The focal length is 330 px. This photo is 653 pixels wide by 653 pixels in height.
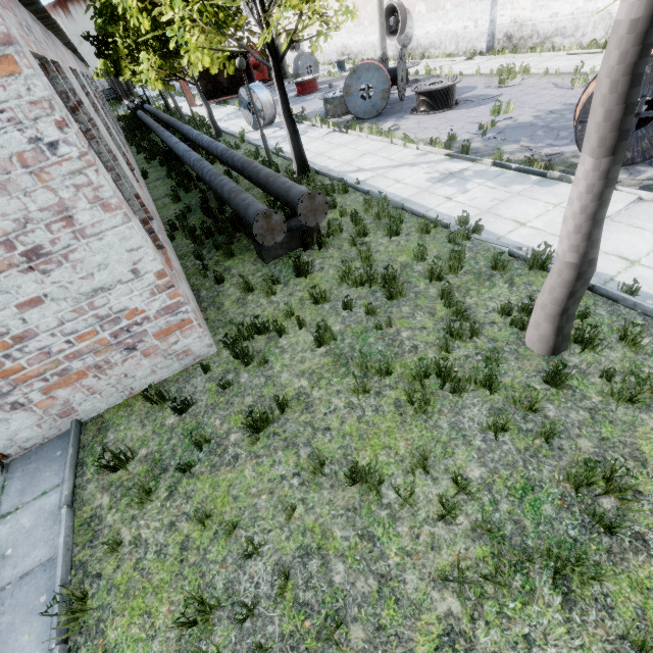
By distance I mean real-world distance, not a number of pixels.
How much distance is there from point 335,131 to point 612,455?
51.1 feet

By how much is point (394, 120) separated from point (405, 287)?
37.8ft

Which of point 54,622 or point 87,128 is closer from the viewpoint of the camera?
point 54,622

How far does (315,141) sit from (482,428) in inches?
562

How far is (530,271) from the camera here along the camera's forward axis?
223 inches

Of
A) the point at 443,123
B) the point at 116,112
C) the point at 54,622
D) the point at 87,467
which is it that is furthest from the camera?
the point at 116,112

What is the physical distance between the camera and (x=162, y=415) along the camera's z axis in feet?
16.7

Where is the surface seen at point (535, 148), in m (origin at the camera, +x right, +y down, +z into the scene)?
(5.82, -4.97, 9.11)

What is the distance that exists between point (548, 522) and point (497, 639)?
3.61ft

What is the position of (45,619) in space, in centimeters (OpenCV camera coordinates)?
(-296, 309, 344)

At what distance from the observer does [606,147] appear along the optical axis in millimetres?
2781

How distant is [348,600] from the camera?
3.04m

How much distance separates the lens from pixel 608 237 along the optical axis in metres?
5.88

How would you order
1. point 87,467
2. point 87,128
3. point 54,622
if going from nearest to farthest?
point 54,622, point 87,467, point 87,128

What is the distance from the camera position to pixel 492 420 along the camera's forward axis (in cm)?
375

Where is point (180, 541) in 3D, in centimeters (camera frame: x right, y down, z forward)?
(-167, 245, 372)

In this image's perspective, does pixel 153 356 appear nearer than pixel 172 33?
Yes

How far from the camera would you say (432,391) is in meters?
4.41

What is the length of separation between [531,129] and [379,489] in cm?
1200

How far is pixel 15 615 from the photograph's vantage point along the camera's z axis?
3.53 meters

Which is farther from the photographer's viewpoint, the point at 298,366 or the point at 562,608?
the point at 298,366

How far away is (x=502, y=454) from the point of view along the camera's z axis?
3.66 meters

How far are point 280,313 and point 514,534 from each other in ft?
14.7
